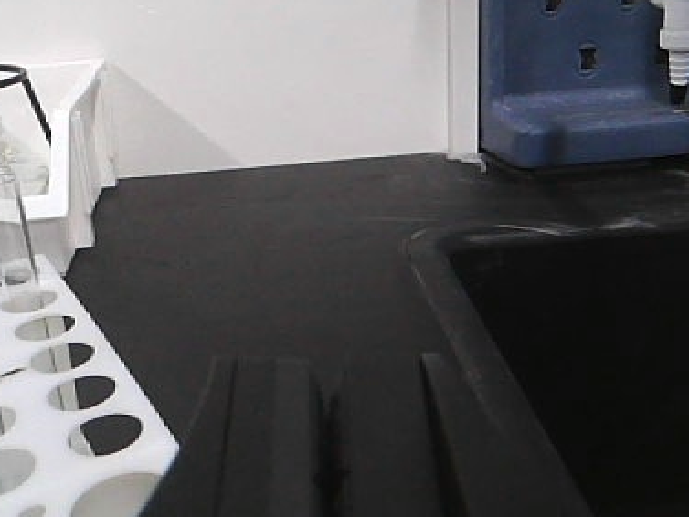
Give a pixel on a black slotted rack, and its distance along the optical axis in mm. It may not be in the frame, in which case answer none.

none

Is there a rack in this image? (yes/no)

yes

